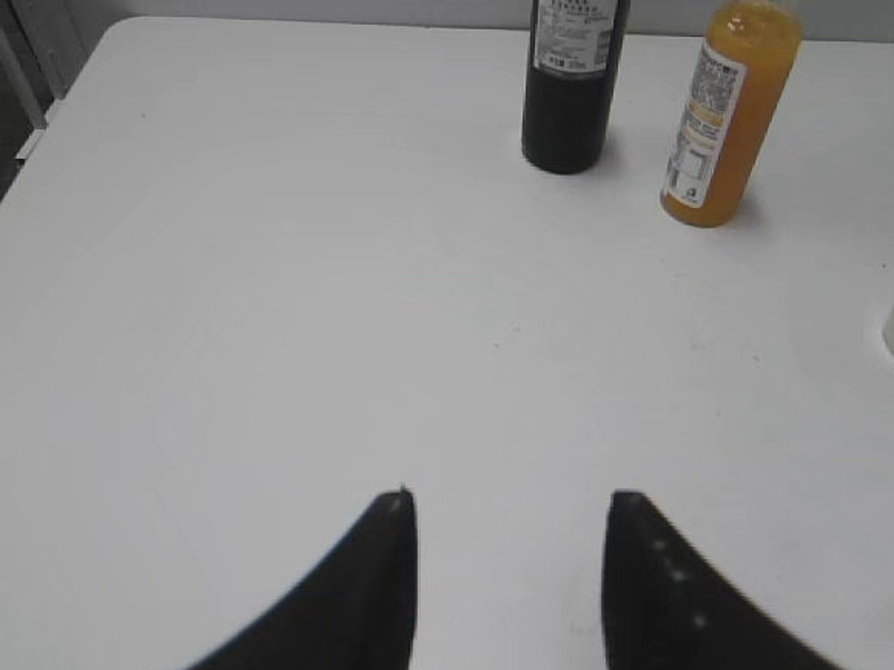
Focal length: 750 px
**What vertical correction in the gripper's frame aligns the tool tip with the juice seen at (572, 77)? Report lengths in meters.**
The gripper should go 0.065 m up.

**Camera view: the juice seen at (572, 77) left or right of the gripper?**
Right.

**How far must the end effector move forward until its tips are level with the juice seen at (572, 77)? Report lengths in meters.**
Looks like 0.415 m.

